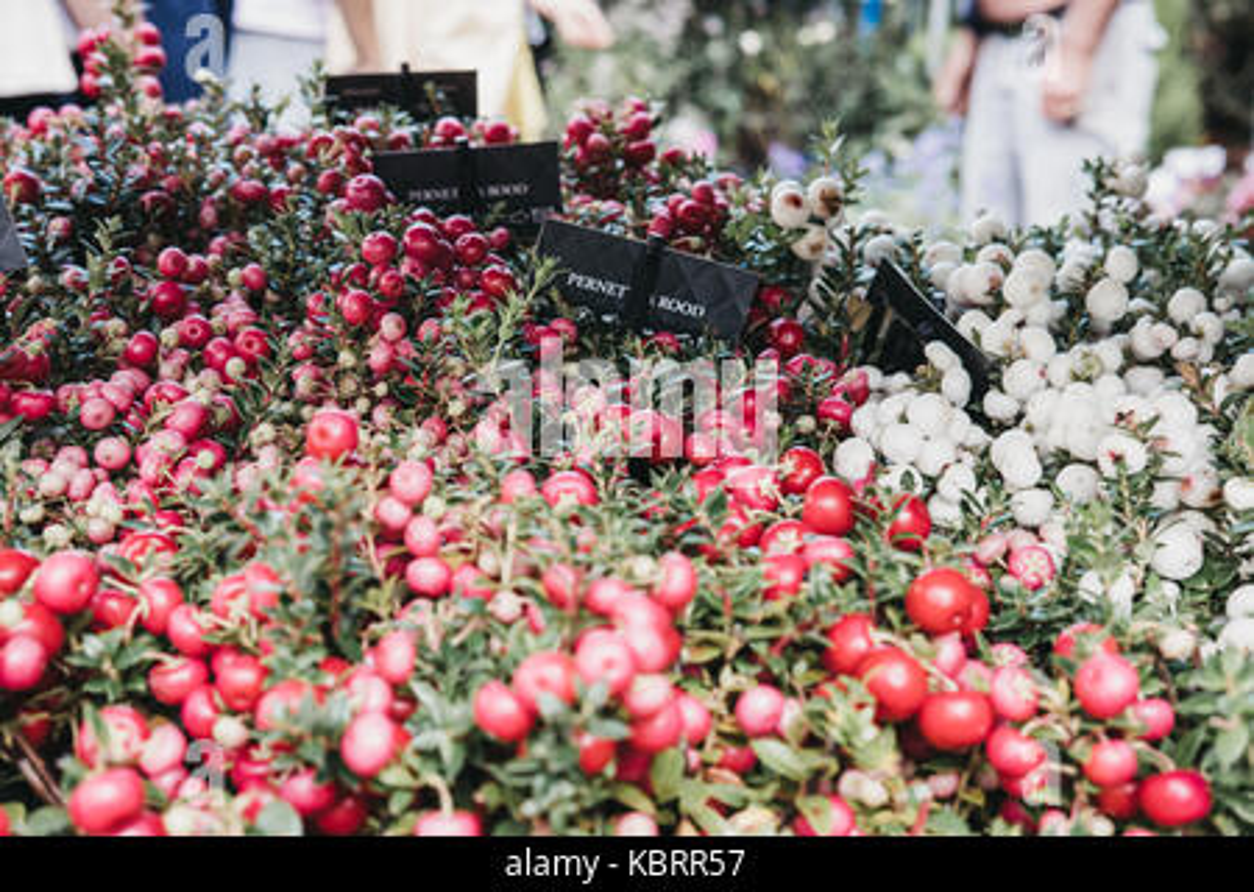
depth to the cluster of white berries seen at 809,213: 64.2 cm
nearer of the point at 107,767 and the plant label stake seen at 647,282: the point at 107,767
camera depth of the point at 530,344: 57.3 cm
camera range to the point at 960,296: 62.3 cm
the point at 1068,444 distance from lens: 55.7 cm
